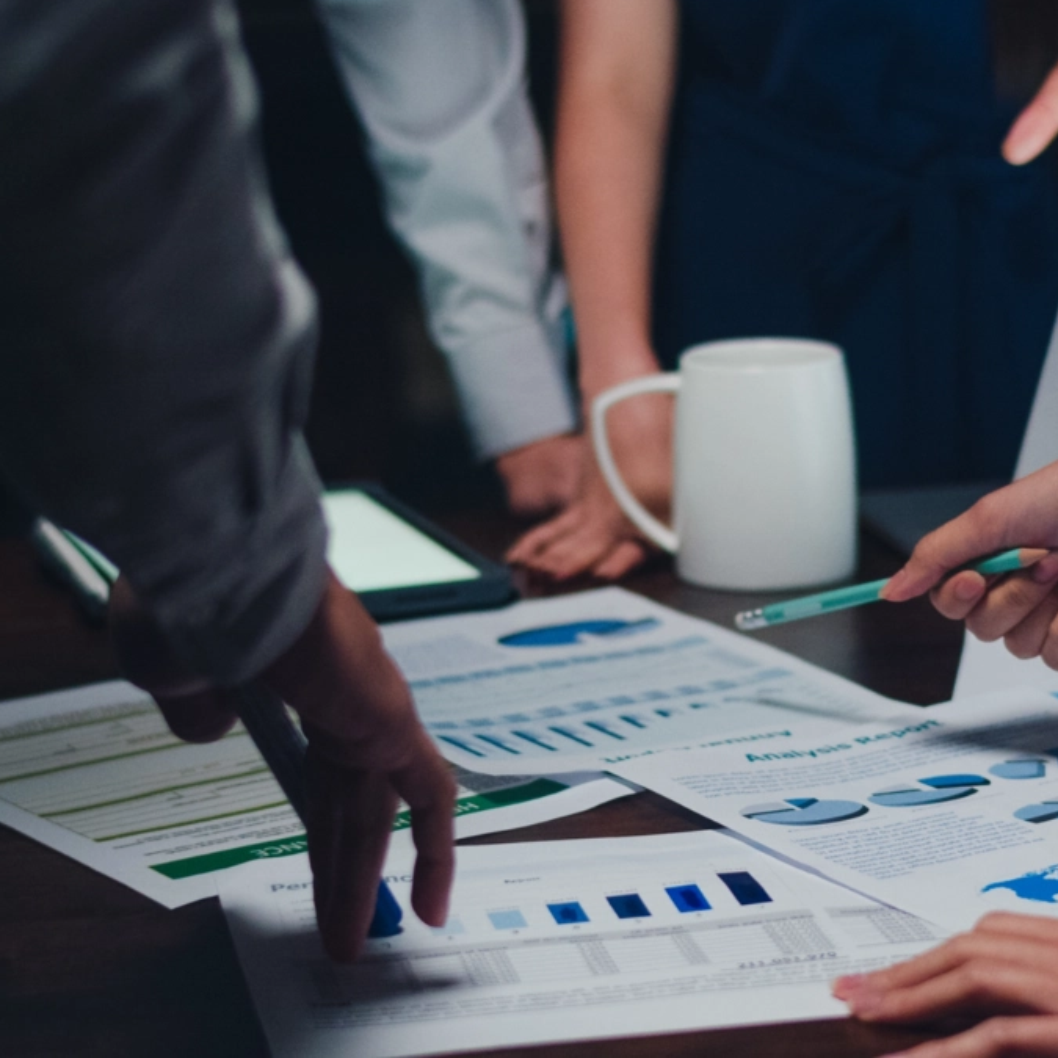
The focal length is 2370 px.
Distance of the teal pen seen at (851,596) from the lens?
93.5 centimeters

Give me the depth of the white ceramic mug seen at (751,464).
108.4 centimeters

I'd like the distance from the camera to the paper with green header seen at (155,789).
86.4 centimeters

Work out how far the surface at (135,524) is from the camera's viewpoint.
63.0 centimeters

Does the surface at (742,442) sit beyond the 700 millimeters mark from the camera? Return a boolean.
True

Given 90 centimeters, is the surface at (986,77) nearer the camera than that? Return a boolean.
False

